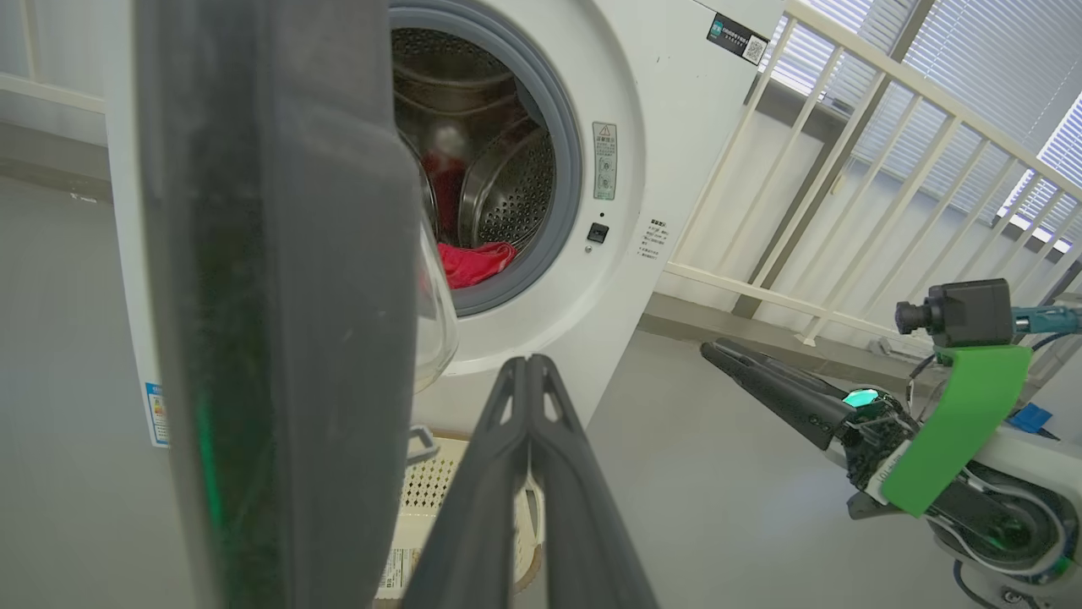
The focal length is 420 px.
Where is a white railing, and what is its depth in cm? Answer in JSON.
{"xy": [843, 286], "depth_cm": 133.1}
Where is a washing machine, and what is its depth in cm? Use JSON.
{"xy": [572, 96], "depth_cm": 40.8}
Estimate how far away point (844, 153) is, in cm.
117.6
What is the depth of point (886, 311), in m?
1.391
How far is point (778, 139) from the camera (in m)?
1.237
